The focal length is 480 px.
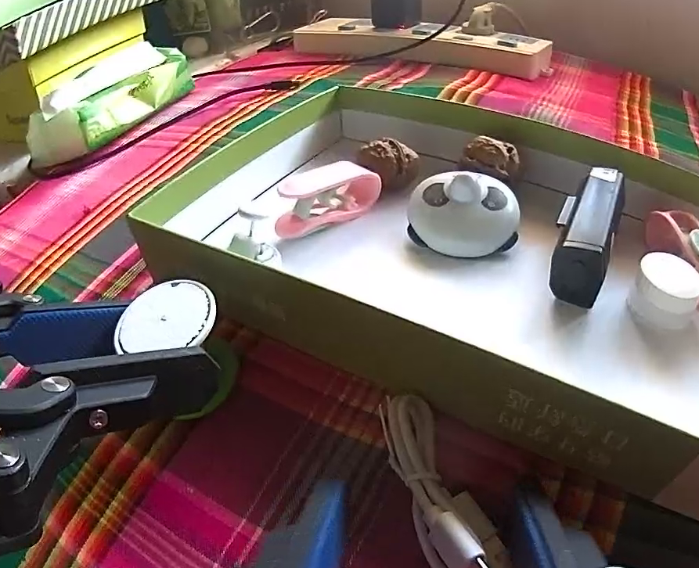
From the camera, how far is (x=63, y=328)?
5.24 inches

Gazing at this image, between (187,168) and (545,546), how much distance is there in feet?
0.92

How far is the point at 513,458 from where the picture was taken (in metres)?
0.12

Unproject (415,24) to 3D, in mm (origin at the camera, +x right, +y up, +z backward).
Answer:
(56, 270, -443)

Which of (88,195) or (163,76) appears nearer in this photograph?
(88,195)

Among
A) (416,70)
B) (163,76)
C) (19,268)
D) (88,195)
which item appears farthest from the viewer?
(416,70)

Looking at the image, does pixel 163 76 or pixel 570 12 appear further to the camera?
pixel 570 12

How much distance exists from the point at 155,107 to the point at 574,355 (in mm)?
364

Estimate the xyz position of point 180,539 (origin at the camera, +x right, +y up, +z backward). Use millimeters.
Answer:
(-51, -69, -117)

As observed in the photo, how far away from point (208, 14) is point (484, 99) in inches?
15.56

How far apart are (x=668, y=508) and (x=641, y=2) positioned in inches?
20.85

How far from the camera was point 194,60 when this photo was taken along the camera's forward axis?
53.3cm

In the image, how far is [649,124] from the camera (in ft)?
1.02

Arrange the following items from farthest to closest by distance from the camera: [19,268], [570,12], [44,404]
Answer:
[570,12] → [19,268] → [44,404]

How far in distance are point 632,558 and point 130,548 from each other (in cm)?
14.3

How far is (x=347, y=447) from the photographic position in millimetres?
135

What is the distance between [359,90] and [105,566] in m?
0.25

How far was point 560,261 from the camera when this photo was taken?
0.16 metres

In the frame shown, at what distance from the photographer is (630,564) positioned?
3.75 inches

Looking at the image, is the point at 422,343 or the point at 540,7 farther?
the point at 540,7

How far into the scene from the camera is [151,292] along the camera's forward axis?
0.468 ft

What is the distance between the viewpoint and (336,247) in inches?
7.98

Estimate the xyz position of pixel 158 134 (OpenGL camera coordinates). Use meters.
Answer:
(-0.147, 0.117, -0.338)
